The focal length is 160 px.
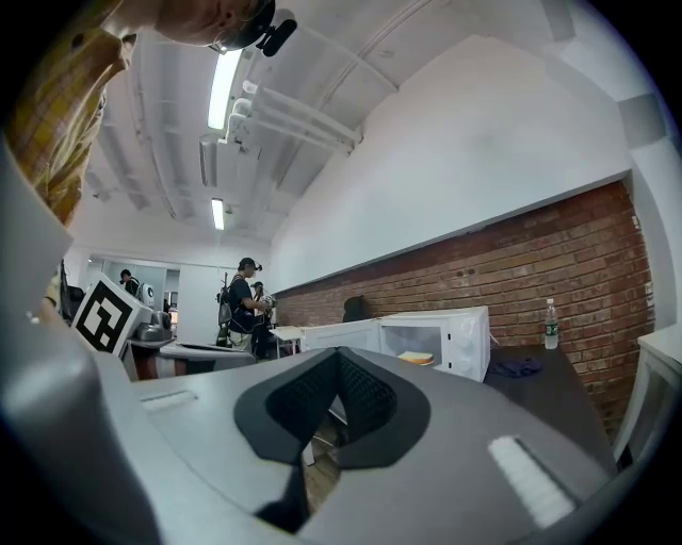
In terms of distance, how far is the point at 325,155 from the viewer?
6.780 feet

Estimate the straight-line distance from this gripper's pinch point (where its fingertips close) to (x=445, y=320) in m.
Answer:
0.54

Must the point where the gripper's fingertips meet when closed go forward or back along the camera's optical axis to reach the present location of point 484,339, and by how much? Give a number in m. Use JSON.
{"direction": "forward", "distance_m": 0.297}

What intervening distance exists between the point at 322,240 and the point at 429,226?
1371mm

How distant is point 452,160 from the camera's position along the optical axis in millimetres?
763

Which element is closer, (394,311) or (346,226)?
(394,311)

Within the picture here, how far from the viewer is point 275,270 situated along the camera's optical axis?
13.177ft

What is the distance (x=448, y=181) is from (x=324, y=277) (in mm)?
1571

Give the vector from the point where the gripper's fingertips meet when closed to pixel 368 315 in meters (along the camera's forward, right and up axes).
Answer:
(1.352, 0.261, -0.381)

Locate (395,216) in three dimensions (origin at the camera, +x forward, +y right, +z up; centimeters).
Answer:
(112.2, 40.5, 38.9)

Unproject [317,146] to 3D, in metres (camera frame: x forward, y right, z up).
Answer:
(1.894, -0.330, 1.700)

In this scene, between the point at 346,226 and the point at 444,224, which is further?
the point at 346,226

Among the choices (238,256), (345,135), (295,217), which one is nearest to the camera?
(345,135)

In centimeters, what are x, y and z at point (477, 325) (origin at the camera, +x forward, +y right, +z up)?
(37.5, 40.3, -16.5)

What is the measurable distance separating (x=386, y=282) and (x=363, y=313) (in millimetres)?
351

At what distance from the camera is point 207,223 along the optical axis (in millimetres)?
3648

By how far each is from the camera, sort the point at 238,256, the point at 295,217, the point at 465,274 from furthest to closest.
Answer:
1. the point at 238,256
2. the point at 295,217
3. the point at 465,274

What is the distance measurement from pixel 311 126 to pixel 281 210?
2.26 m

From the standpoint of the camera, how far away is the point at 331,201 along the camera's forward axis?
74.94 inches

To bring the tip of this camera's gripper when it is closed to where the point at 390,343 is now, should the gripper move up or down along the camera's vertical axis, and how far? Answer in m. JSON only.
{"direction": "down", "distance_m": 0.318}

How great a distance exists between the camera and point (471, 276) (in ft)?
2.59

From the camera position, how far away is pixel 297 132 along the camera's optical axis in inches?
54.32

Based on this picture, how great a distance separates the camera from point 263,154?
6.686ft

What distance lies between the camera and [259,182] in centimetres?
260.6

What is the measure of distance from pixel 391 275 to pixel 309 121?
6.343 ft

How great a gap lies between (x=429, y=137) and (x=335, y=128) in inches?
40.19

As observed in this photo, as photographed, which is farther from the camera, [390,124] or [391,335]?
[390,124]
